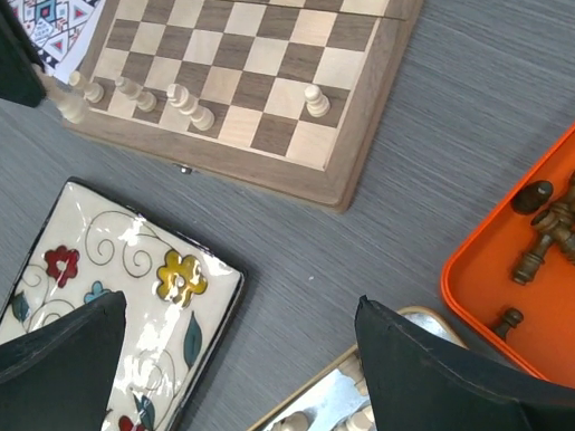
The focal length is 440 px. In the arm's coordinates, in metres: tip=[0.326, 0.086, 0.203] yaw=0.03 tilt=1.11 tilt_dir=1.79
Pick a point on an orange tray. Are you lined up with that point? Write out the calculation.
Orange tray: at (556, 342)
Spot straight below the gripper: (333, 325)
Offset right in the picture ≈ 0.138 m
Offset up in the picture ≈ -0.012 m
Picture right, in the arm's axes = (cos(yaw), sin(yaw)) = (cos(0.03), sin(0.03)) = (1.000, 0.030)
Picture up, in the arm's axes = (-sin(yaw), cos(yaw)) = (-0.030, 1.000)
Move = offset right · picture right + offset up · picture up = 0.138 · (1.000, 0.030) + (-0.012) · (-0.030, 1.000) = (0.138, -0.008) m
New position = tip + move = (0.326, 0.086) + (0.138, -0.008) = (0.464, 0.078) m
Distance to move = √(0.138² + (-0.008)²) = 0.138 m
Lined up (within 0.02 m)? 0.138 ≥ 0.02, so no
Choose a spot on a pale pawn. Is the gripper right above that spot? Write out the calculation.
Pale pawn: at (294, 424)
Spot straight below the gripper: (333, 325)
Offset right in the picture ≈ -0.025 m
Offset up in the picture ≈ -0.068 m
Picture right, in the arm's axes = (cos(yaw), sin(yaw)) = (cos(0.03), sin(0.03)) = (1.000, 0.030)
Picture up, in the arm's axes = (-sin(yaw), cos(yaw)) = (-0.030, 1.000)
Move = offset right · picture right + offset up · picture up = -0.025 · (1.000, 0.030) + (-0.068) · (-0.030, 1.000) = (-0.023, -0.069) m
New position = tip + move = (0.326, 0.086) + (-0.023, -0.069) = (0.303, 0.017) m
Distance to move = √((-0.023)² + (-0.069)²) = 0.073 m
Lined up (within 0.02 m)? 0.073 ≥ 0.02, so no
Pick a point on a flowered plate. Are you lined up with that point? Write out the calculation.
Flowered plate: at (95, 247)
Spot straight below the gripper: (333, 325)
Offset right in the picture ≈ -0.212 m
Offset up in the picture ≈ 0.070 m
Picture right, in the arm's axes = (cos(yaw), sin(yaw)) = (cos(0.03), sin(0.03)) = (1.000, 0.030)
Picture up, in the arm's axes = (-sin(yaw), cos(yaw)) = (-0.030, 1.000)
Move = offset right · picture right + offset up · picture up = -0.212 · (1.000, 0.030) + 0.070 · (-0.030, 1.000) = (-0.214, 0.064) m
New position = tip + move = (0.326, 0.086) + (-0.214, 0.064) = (0.112, 0.150) m
Distance to move = √((-0.214)² + 0.064²) = 0.223 m
Lined up (within 0.02 m)? 0.223 ≥ 0.02, so no
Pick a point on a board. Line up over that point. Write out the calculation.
Board: at (247, 46)
Spot straight below the gripper: (333, 325)
Offset right in the picture ≈ -0.057 m
Offset up in the picture ≈ 0.224 m
Picture right, in the arm's axes = (cos(yaw), sin(yaw)) = (cos(0.03), sin(0.03)) = (1.000, 0.030)
Picture up, in the arm's axes = (-sin(yaw), cos(yaw)) = (-0.030, 1.000)
Move = offset right · picture right + offset up · picture up = -0.057 · (1.000, 0.030) + 0.224 · (-0.030, 1.000) = (-0.064, 0.222) m
New position = tip + move = (0.326, 0.086) + (-0.064, 0.222) = (0.262, 0.308) m
Distance to move = √((-0.064)² + 0.222²) = 0.231 m
Lined up already (within 0.02 m)? 0.231 ≥ 0.02, so no
